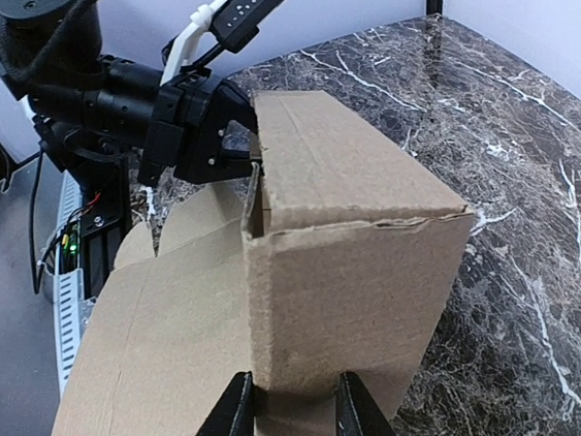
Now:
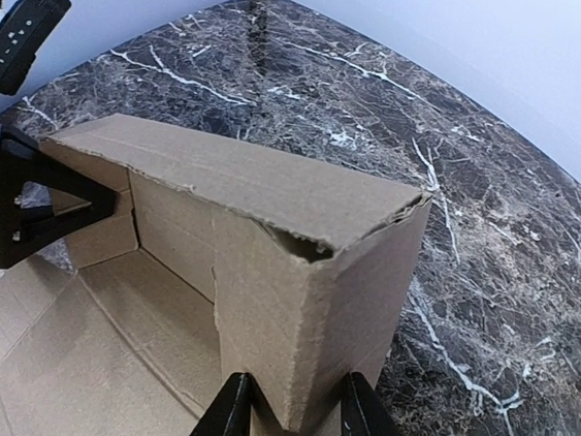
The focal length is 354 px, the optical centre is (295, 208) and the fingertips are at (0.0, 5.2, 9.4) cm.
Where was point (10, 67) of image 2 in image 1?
[236, 30]
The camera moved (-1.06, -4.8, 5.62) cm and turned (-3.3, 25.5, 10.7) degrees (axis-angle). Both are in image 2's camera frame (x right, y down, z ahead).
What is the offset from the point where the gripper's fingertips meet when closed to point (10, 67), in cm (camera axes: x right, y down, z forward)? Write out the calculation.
Same point in image 1: (236, 30)
Lens distortion: too large to triangulate
Estimated depth ≈ 11.0 cm
Right of the camera ≈ -12.3 cm
Down from the camera ≈ -6.1 cm
Offset = (right, down, depth) - fingertips = (-12.3, -6.1, 11.0) - (0.0, 5.2, 9.4) = (-12.3, -11.3, 1.6) cm
Would closing now pinch that exact spot? no
